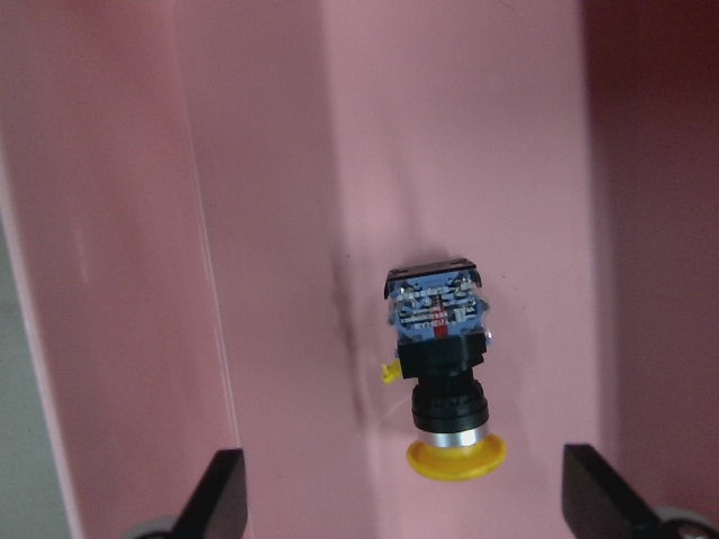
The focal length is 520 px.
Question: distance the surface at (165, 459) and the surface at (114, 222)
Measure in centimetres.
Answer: ~8.1cm.

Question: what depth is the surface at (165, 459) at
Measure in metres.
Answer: ~0.176m.

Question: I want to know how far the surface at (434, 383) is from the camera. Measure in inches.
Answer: ~7.5in.

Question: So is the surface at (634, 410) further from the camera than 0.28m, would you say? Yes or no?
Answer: No.

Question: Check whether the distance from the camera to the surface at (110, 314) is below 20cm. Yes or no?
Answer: Yes.

